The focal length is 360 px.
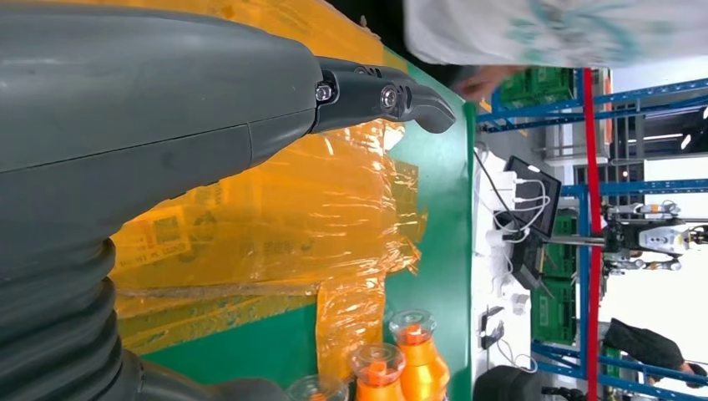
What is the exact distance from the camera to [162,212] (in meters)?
0.243

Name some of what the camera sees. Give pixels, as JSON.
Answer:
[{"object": "film", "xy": [276, 210]}]

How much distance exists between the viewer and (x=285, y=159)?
0.326 metres
